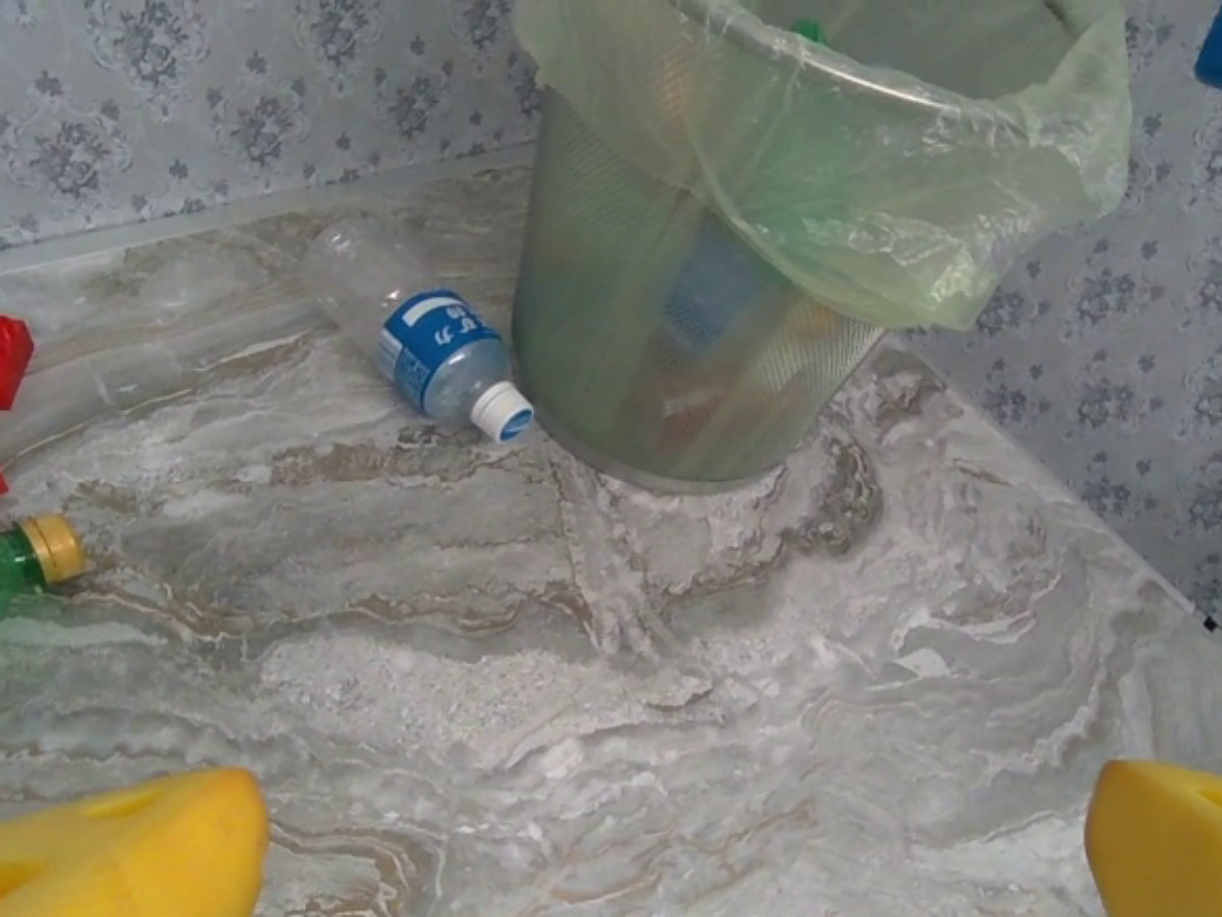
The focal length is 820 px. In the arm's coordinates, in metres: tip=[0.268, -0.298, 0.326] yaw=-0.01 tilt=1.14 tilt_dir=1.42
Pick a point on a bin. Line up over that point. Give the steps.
Bin: at (651, 356)
Spot straight below the gripper: below the image
Offset right in the image ≈ 0.048 m
Offset up in the image ≈ 0.295 m
Image right, in the arm's axes = (cos(yaw), sin(yaw)) = (cos(-0.01), sin(-0.01)) = (1.000, -0.010)
Image up, in the arm's axes = (-sin(yaw), cos(yaw)) = (0.010, 1.000)
Move = offset right × image right + offset up × image up = 0.048 × (1.000, -0.010) + 0.295 × (0.010, 1.000) = (0.051, 0.295) m
Target = tip + move = (0.268, -0.298) + (0.051, 0.295) = (0.319, -0.003) m
Distance to move = √(0.051² + 0.295²) = 0.299 m
Already lined up (within 0.02 m)? 0.299 ≥ 0.02, so no
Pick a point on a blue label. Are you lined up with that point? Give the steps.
Blue label: at (432, 346)
Spot straight below the gripper: below the image
Offset right in the image ≈ -0.065 m
Offset up in the image ≈ 0.322 m
Image right, in the arm's axes = (cos(yaw), sin(yaw)) = (cos(-0.01), sin(-0.01)) = (1.000, -0.010)
Image up, in the arm's axes = (-sin(yaw), cos(yaw)) = (0.010, 1.000)
Move = offset right × image right + offset up × image up = -0.065 × (1.000, -0.010) + 0.322 × (0.010, 1.000) = (-0.062, 0.323) m
Target = tip + move = (0.268, -0.298) + (-0.062, 0.323) = (0.206, 0.025) m
Distance to move = √((-0.062)² + 0.323²) = 0.329 m
Lined up (within 0.02 m)? 0.329 ≥ 0.02, so no
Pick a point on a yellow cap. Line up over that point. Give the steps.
Yellow cap: at (59, 549)
Spot straight below the gripper: below the image
Offset right in the image ≈ -0.201 m
Offset up in the image ≈ 0.178 m
Image right, in the arm's axes = (cos(yaw), sin(yaw)) = (cos(-0.01), sin(-0.01)) = (1.000, -0.010)
Image up, in the arm's axes = (-sin(yaw), cos(yaw)) = (0.010, 1.000)
Move = offset right × image right + offset up × image up = -0.201 × (1.000, -0.010) + 0.178 × (0.010, 1.000) = (-0.199, 0.180) m
Target = tip + move = (0.268, -0.298) + (-0.199, 0.180) = (0.069, -0.118) m
Distance to move = √((-0.199)² + 0.180²) = 0.268 m
Already lined up (within 0.02 m)? 0.268 ≥ 0.02, so no
